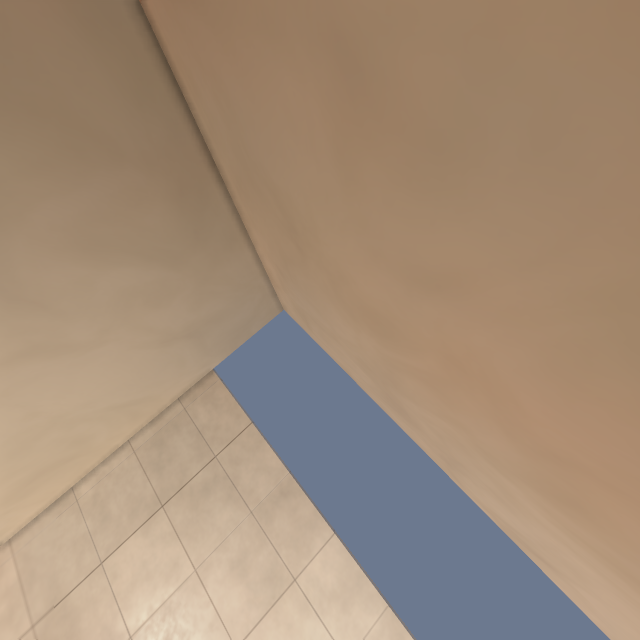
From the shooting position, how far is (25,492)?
4.347 ft

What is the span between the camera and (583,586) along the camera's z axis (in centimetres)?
94.0

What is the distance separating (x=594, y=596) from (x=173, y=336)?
6.854ft

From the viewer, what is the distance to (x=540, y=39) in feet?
0.581

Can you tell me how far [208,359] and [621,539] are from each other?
1.860 meters

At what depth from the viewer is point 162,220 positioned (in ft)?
2.902

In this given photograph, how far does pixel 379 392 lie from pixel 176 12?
1470mm

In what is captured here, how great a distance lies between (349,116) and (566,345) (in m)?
0.424

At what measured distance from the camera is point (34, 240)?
2.246ft

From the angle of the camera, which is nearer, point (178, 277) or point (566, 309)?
point (566, 309)

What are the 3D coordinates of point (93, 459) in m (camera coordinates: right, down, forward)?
(-1.434, 0.883, 1.552)

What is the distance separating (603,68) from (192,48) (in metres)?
0.697

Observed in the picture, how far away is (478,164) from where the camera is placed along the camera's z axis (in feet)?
0.852

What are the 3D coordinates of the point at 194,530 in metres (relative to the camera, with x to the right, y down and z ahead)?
(-0.742, 1.245, 1.450)

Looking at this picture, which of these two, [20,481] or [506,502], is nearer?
[506,502]

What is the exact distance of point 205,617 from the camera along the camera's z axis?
1298 millimetres

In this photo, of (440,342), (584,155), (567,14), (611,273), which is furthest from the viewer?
(440,342)

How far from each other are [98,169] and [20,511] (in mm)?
2000

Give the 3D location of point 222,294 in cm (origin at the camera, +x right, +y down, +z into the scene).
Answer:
(-54.2, -14.2, 136.4)

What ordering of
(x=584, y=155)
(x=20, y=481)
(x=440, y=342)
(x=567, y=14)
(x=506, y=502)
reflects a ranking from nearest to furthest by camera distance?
(x=567, y=14) → (x=584, y=155) → (x=440, y=342) → (x=506, y=502) → (x=20, y=481)

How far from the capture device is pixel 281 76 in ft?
1.253

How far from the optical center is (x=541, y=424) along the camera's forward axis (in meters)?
0.472

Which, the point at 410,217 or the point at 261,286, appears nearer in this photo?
the point at 410,217
